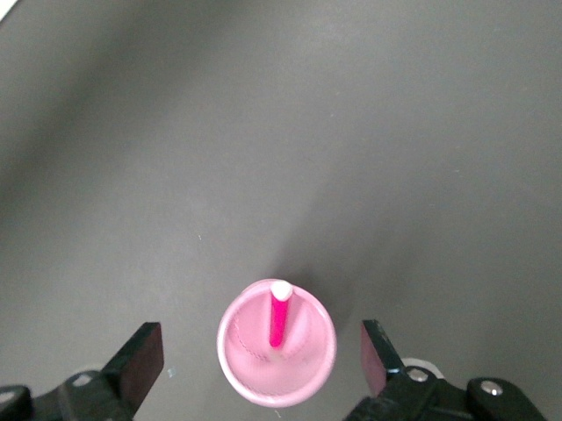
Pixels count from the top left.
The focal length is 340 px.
What distance separates the surface at (394, 322) from the camera? Reply in plain English.
Answer: Looks like 36.5 cm.
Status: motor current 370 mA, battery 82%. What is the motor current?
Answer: The motor current is 370 mA.
For this image, determine the depth of the surface at (174, 344). Reply in plain English.
Answer: Somewhere near 34.6 cm.
What's the 3D distance the magenta-pink felt-tip marker located at (277, 317) to the surface at (174, 344)? Reply in plain English.
Answer: I'd say 13.9 cm.
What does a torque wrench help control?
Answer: It helps control how tightly a bolt or nut is fastened.
From the camera, how far is the magenta-pink felt-tip marker located at (277, 317)? Reply in plain English.
Answer: It's roughly 27.3 cm from the lens.
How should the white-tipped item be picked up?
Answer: Grip its sides gently, lift straight up
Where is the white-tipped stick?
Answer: In the round pink container
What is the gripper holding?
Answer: Nothing, its jaws are open
